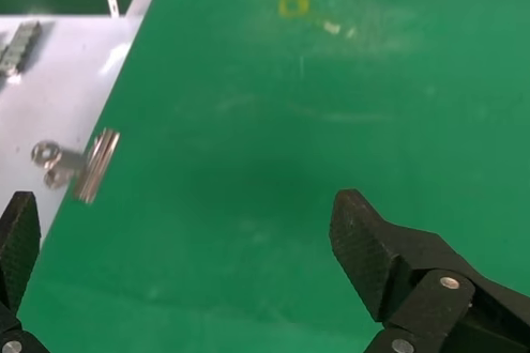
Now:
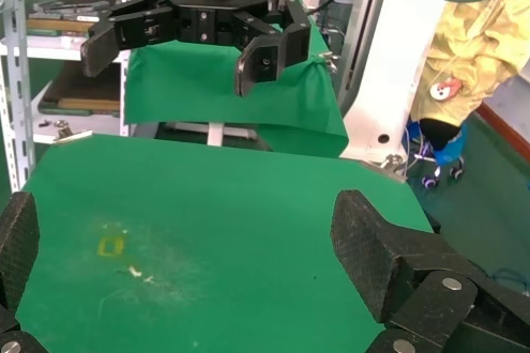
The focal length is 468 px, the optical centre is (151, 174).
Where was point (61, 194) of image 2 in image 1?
out of view
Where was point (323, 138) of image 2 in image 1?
out of view
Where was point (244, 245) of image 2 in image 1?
out of view
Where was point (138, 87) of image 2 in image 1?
out of view
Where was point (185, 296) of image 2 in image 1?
[404, 45]
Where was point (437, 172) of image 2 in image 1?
out of view
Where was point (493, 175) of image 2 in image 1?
out of view
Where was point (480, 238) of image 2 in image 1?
out of view
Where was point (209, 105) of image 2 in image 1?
out of view
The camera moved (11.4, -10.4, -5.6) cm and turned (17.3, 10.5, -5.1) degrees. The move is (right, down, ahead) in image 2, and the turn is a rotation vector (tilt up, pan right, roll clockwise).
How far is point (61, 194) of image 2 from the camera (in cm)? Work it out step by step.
Same point in image 1: out of view, so can't triangulate
Depth ≈ 67.2 cm
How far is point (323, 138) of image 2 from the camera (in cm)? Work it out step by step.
Same point in image 1: out of view, so can't triangulate
Depth ≈ 139.0 cm
